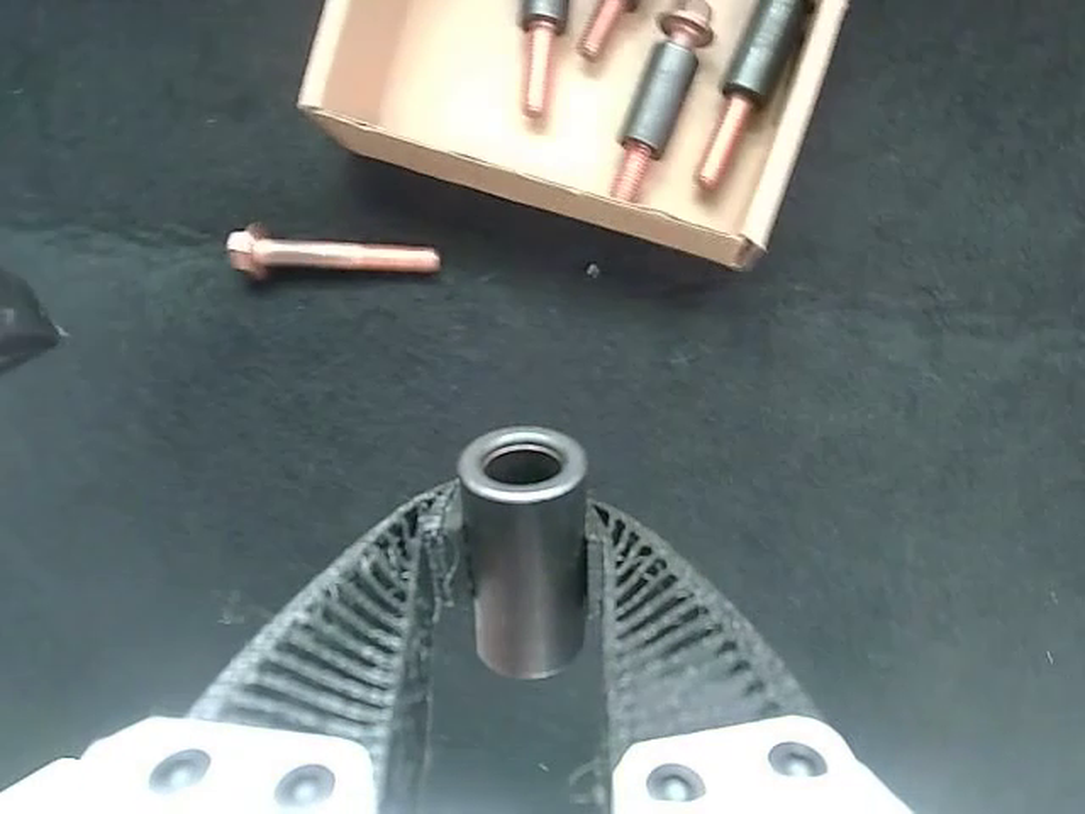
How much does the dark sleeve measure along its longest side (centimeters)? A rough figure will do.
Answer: around 4cm
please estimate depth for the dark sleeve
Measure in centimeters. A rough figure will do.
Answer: around 12cm
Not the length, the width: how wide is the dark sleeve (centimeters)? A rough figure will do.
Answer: around 2cm
